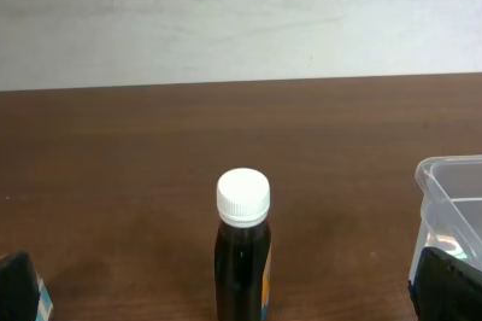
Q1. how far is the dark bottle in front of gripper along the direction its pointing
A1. 0.099 metres.

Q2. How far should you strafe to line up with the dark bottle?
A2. 0.009 metres to the right to line up with the dark bottle.

